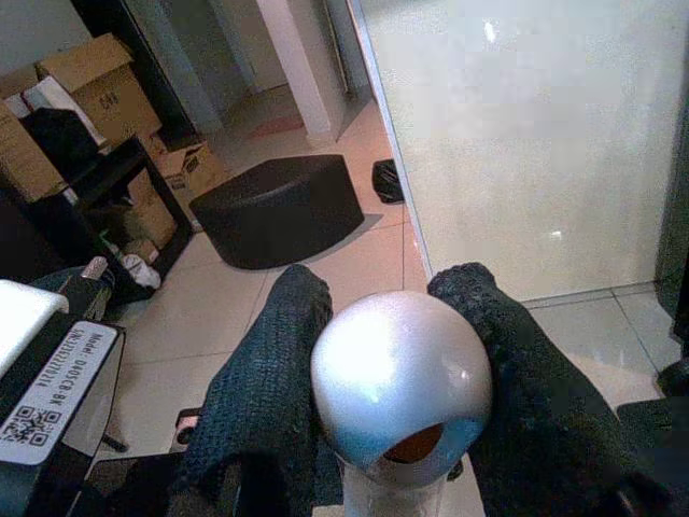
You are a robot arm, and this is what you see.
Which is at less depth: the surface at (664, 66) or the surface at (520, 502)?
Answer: The surface at (520, 502).
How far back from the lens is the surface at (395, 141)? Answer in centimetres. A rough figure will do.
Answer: 92 centimetres.
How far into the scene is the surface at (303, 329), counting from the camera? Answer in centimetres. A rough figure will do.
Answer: 7 centimetres.
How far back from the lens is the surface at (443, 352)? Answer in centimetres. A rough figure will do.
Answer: 6 centimetres.
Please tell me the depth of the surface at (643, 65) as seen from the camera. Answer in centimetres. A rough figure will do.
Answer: 76 centimetres.
